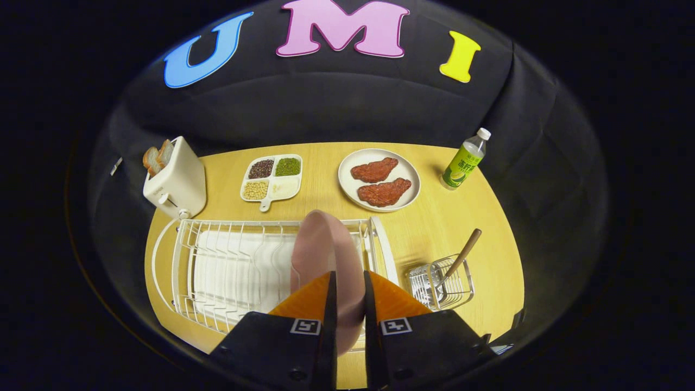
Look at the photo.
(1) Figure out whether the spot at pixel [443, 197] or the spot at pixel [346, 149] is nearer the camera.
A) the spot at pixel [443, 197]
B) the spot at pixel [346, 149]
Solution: A)
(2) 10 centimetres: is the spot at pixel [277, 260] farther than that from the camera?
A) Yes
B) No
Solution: A)
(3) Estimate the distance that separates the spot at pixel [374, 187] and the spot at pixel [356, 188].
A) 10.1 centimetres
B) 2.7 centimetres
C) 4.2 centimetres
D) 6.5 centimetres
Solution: C)
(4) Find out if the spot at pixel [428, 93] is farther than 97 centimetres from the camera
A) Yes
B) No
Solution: B)
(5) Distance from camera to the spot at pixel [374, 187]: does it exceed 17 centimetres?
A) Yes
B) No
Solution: A)
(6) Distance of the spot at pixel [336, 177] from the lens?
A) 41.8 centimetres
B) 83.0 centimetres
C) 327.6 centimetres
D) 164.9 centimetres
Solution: A)
